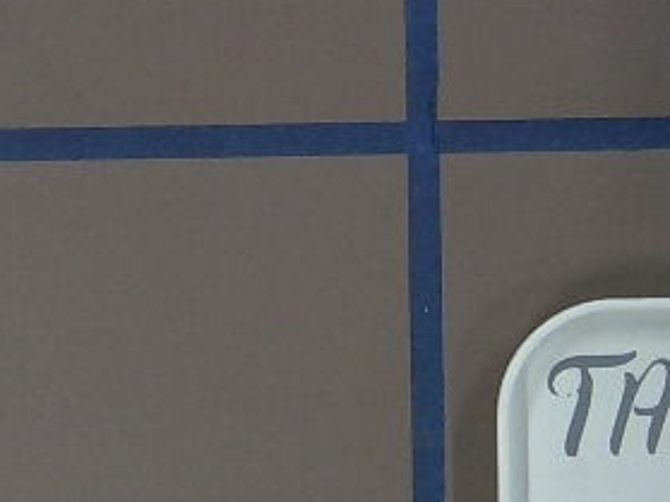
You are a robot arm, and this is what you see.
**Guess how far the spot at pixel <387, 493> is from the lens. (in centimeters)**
34.2 centimeters

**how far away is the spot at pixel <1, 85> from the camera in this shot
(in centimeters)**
33.7 centimeters

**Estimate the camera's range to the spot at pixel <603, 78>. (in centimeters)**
34.3 centimeters

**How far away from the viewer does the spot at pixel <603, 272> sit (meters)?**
0.343 meters

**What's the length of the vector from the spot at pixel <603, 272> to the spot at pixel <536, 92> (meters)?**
0.059 meters

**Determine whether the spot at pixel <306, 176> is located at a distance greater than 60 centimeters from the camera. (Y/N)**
N

